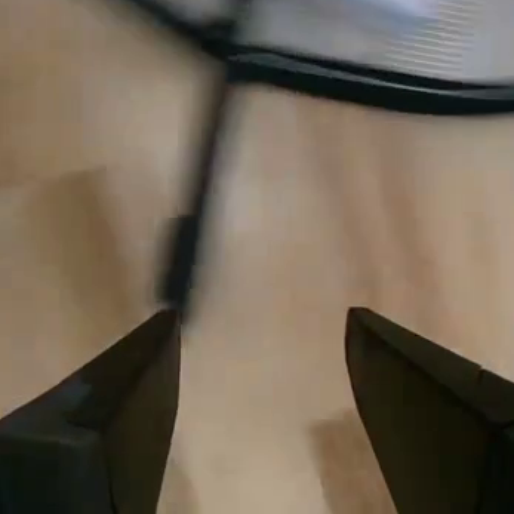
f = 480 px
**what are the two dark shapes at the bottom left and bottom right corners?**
They're the gripper's fingers.

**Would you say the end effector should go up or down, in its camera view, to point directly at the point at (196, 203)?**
up

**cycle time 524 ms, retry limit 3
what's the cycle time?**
The cycle time is 524 ms.

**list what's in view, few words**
gripper fingers, dark curved rim, thin black rod-like object, wood-look surface

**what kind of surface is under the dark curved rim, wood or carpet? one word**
Wood

